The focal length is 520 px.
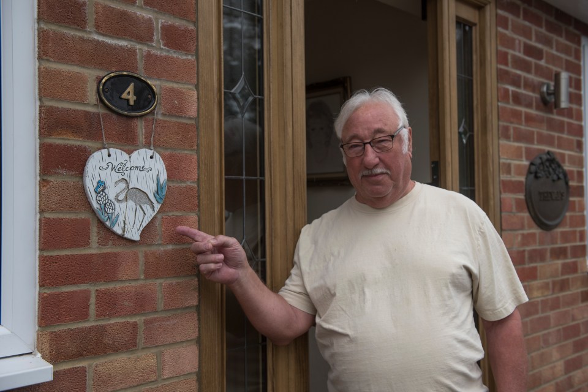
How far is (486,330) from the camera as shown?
6.45ft

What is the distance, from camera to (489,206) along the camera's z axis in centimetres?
288

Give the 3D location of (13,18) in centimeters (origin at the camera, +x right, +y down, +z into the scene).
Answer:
(-70, -45, 131)

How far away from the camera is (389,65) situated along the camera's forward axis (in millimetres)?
3680

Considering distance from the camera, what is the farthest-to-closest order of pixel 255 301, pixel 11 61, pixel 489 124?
pixel 489 124, pixel 255 301, pixel 11 61

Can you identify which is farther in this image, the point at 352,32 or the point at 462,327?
the point at 352,32

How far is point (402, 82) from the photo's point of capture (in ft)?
11.8

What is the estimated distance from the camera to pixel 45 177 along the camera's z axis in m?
1.34

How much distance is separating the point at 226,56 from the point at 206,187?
487mm

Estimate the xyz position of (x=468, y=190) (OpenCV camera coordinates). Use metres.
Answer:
(0.95, -0.03, 2.86)

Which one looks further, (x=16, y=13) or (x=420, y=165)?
(x=420, y=165)

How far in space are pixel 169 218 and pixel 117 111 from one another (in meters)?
0.35

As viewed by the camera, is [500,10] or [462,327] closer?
[462,327]

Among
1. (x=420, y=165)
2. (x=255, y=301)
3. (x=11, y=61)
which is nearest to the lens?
(x=11, y=61)

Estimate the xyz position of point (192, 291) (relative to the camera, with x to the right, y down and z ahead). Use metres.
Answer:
(-0.32, 0.30, 1.63)

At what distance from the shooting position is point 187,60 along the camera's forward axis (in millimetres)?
1642

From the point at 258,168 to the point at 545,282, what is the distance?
2.15 m

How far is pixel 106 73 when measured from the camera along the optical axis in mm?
1453

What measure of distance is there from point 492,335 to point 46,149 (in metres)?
1.62

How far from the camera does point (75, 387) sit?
1.37 m

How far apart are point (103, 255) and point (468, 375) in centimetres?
123

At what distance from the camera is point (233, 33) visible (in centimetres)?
185

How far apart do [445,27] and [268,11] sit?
113 centimetres
